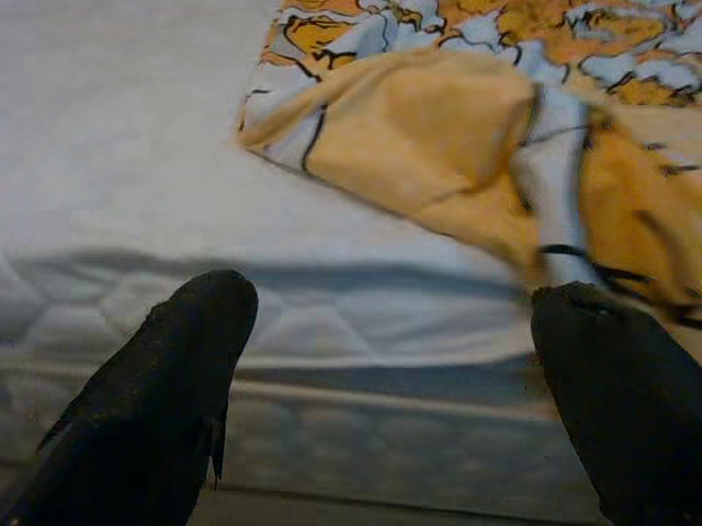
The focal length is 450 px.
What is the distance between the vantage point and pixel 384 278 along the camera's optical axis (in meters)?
0.328

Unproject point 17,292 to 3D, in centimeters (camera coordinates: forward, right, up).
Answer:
(34.3, -26.0, -2.1)

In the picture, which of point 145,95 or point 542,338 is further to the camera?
point 145,95

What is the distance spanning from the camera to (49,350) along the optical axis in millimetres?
355

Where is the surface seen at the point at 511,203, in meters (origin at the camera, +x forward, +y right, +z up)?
(0.311, 0.111, 0.043)

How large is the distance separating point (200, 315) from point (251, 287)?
2.8 centimetres

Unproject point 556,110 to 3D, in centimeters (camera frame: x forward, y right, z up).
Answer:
(29.5, 13.6, 10.3)

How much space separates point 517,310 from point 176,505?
0.281 meters

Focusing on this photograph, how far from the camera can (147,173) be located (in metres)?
0.410

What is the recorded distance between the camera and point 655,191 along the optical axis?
0.875ft

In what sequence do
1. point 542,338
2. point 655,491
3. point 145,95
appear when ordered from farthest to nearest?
point 145,95, point 542,338, point 655,491

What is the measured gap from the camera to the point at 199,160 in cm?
41.9

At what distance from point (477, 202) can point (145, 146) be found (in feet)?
1.075

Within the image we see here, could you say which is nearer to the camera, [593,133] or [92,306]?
[593,133]

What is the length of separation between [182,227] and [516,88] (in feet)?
0.902

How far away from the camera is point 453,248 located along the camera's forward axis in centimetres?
32.3

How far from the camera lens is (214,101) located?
0.499m

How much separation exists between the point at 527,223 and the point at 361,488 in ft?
1.059

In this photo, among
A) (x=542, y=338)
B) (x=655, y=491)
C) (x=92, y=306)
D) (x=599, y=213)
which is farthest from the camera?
(x=92, y=306)

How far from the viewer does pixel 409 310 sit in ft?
1.086

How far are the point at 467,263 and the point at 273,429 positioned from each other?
222 mm

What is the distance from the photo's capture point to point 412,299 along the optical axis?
32.9cm

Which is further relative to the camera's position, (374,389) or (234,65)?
(234,65)
